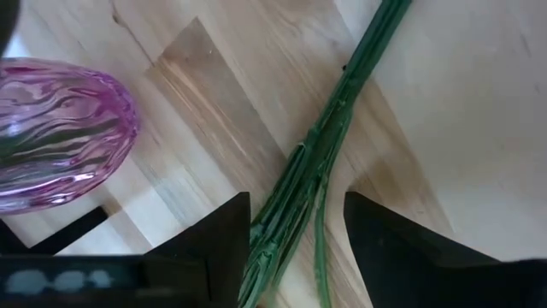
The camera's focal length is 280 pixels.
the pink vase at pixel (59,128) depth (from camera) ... 3.8 inches
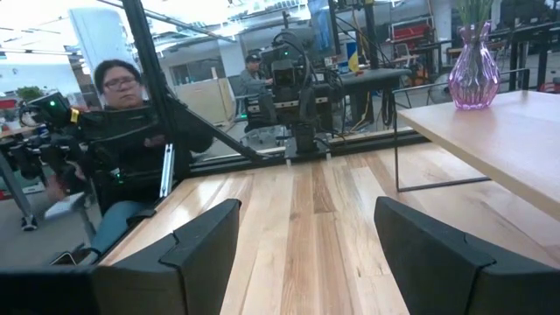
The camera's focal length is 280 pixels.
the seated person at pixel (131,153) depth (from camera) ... 32.4 inches
